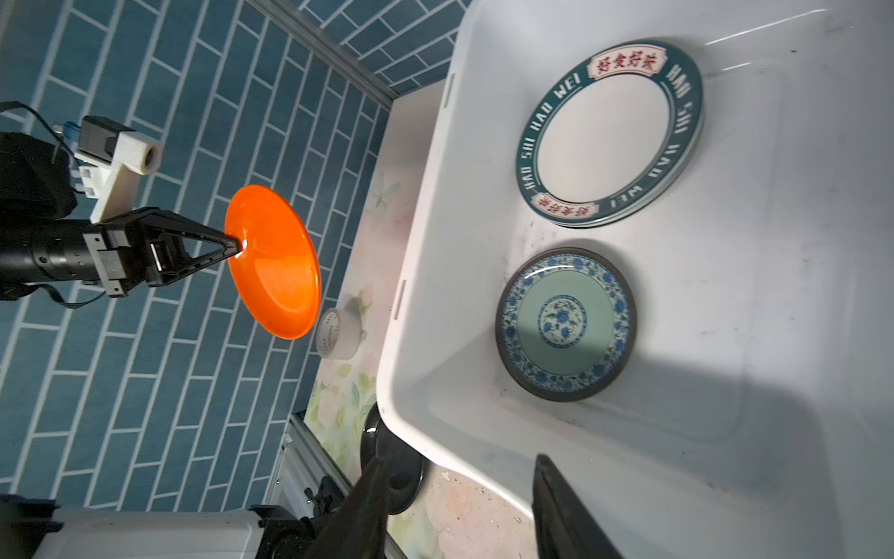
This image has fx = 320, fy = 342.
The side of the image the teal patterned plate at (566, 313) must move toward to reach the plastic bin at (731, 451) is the right.
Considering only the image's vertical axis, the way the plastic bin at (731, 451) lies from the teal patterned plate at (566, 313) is down.
